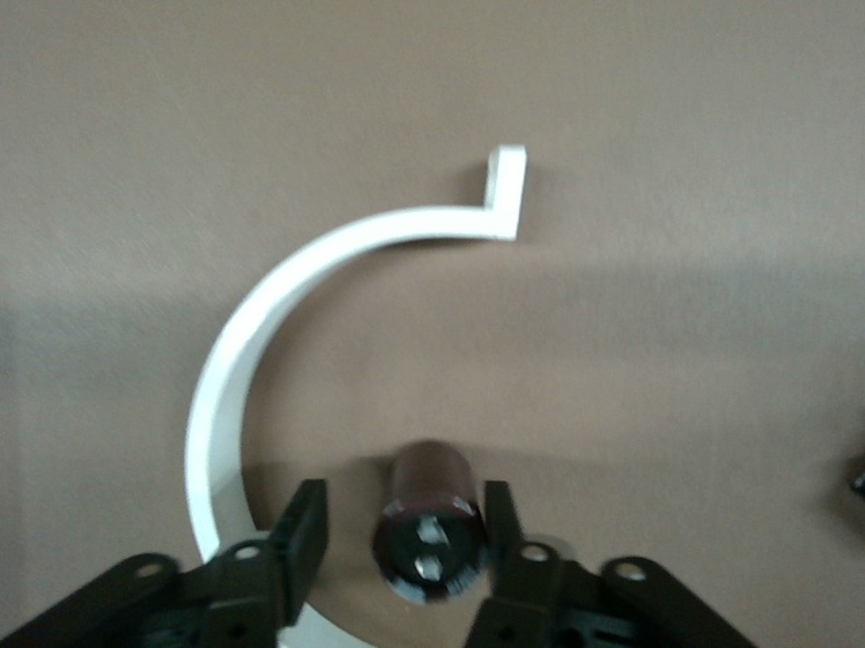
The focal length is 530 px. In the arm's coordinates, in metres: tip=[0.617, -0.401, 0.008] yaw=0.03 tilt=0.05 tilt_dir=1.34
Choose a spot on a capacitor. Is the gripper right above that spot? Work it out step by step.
Capacitor: at (430, 519)
Going straight down, the gripper lands at: (403, 527)
Error right in the picture ≈ 0.009 m
Error up in the picture ≈ 0.017 m
Picture right, in the arm's axes = (cos(yaw), sin(yaw)) = (cos(0.03), sin(0.03)) = (1.000, 0.030)
Picture up, in the arm's axes = (-sin(yaw), cos(yaw)) = (-0.030, 1.000)
Move = error right × picture right + error up × picture up = 0.009 × (1.000, 0.030) + 0.017 × (-0.030, 1.000) = (0.008, 0.017) m
Goal = tip + move = (0.617, -0.401) + (0.008, 0.017) = (0.625, -0.384) m
Distance to move = √(0.008² + 0.017²) = 0.019 m
Lined up (within 0.02 m)? 0.019 < 0.02, so yes
